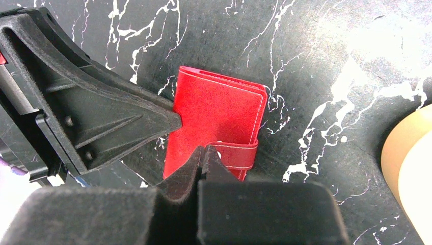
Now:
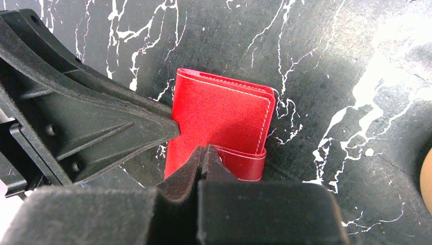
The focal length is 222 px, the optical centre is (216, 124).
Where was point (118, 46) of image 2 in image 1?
[118, 43]
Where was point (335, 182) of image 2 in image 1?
[317, 165]
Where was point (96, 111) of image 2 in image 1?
[109, 103]
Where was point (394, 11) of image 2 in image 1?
[363, 26]
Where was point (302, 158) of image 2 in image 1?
[289, 145]
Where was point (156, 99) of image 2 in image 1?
[156, 94]
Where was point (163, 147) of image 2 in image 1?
[162, 139]
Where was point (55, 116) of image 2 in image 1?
[72, 108]
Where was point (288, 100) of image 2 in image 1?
[278, 96]
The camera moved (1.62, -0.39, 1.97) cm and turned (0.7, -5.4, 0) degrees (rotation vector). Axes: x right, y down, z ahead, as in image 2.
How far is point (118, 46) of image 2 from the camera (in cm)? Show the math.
Match in image 1: (118, 43)
Lens distortion: small
Corrected for the turn = (118, 43) rotated by (-0.7, 5.4, 0) degrees = (142, 49)
Disparity in x = 142 − 118 = 24 px
Pixels from centre = 142 − 216 = -74 px
Depth = (focal length × move right − pixels from centre × move ahead) ÷ disparity = (222 × 1.62 − (-74) × 1.97) ÷ 24 = (359.64 − (-145.78)) ÷ 24 = 505.42 ÷ 24 = 21.1 cm
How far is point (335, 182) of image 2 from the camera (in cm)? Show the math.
Match in image 1: (317, 165)
Lens distortion: small
Corrected for the turn = (317, 165) rotated by (-0.7, 5.4, 0) degrees = (344, 170)
Disparity in y = 170 − 182 = -12 px
Pixels from centre = 170 − 124 = 46 px
Depth = (focal length × move down − pixels from centre × move ahead) ÷ disparity = (222 × (-0.39) − 46 × 1.97) ÷ (-12) = (-86.58 − 90.62) ÷ (-12) = -177.2 ÷ (-12) = 14.8 cm
